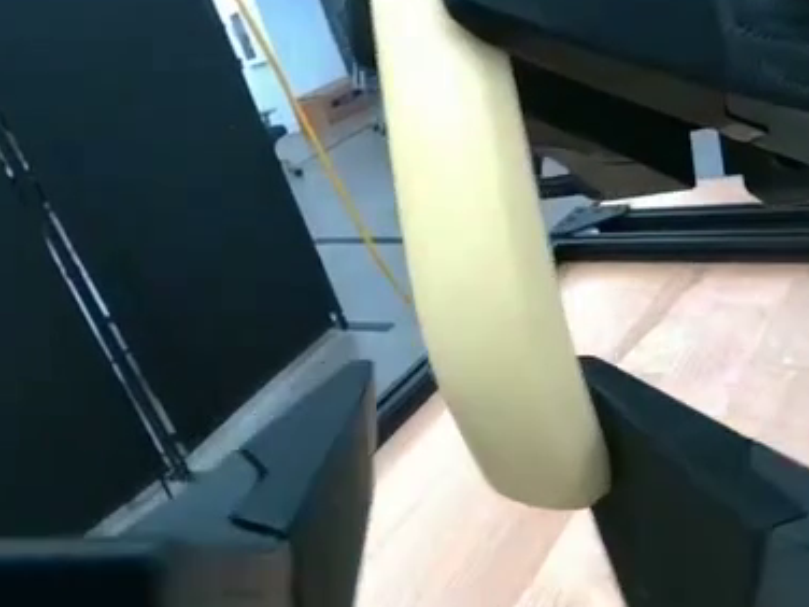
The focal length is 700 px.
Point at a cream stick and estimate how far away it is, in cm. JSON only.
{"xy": [472, 233], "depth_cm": 8.1}
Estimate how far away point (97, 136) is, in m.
1.906
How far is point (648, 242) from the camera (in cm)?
59.2
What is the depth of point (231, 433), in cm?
212.6
